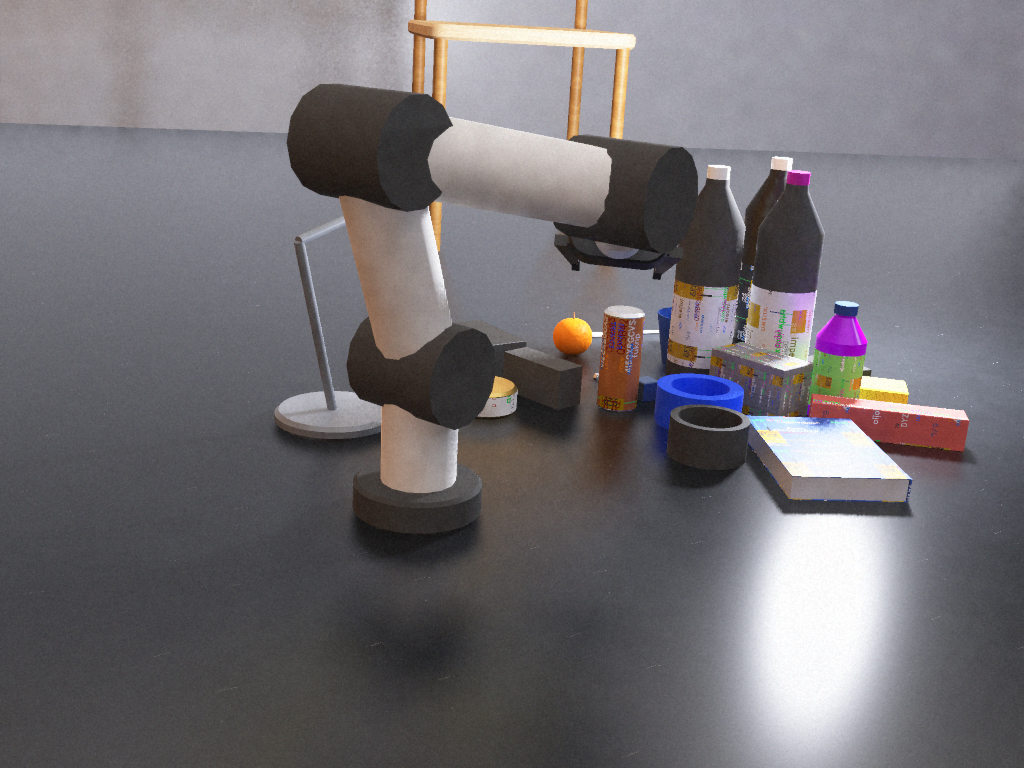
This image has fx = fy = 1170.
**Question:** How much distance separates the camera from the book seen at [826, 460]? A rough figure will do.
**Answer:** Roughly 1.3 meters from the viewpoint.

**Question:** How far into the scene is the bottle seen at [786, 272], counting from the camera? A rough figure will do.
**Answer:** 1.6 meters.

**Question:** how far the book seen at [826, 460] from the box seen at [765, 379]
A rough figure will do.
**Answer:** Approximately 0.2 meters.

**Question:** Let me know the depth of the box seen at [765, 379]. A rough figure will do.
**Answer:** Estimated at 1.5 meters.

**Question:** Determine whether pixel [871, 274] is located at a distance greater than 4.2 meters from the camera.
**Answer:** No

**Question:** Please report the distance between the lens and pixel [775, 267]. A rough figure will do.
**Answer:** I'd say 1.6 meters.

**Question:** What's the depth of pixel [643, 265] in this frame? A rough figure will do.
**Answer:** Looks like 1.3 meters.

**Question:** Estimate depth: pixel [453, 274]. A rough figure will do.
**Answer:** About 2.3 meters.

